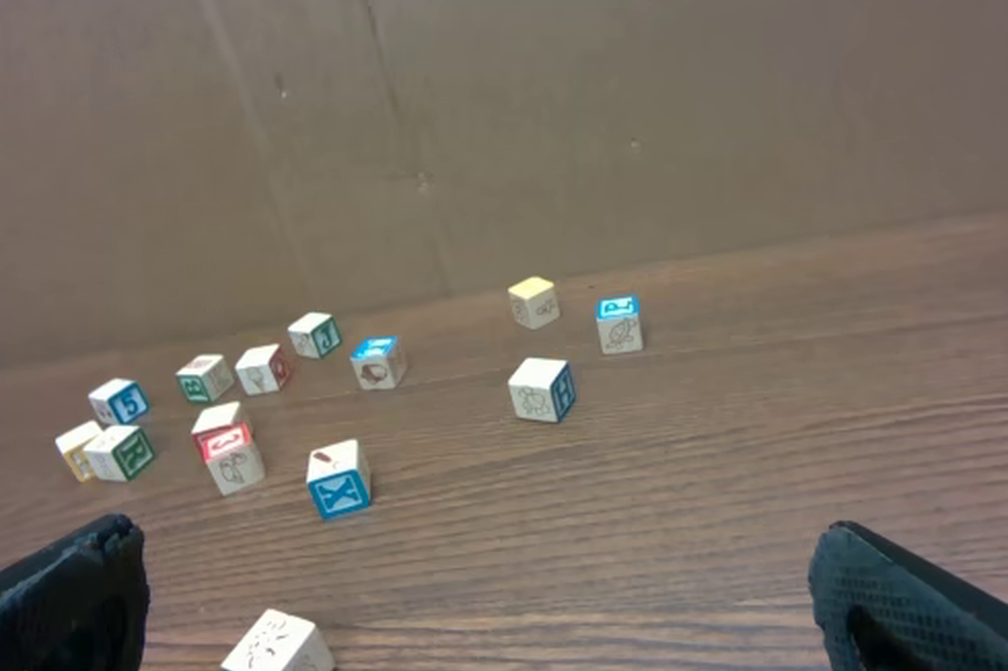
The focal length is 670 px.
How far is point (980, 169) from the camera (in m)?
0.542
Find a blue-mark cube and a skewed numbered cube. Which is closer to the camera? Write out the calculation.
Blue-mark cube: pixel (338, 464), depth ≈ 39.7 cm
Skewed numbered cube: pixel (297, 649), depth ≈ 28.3 cm
Compare the depths: 28.3 < 39.7
Closer: skewed numbered cube
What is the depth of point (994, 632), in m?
0.063
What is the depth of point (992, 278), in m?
0.464
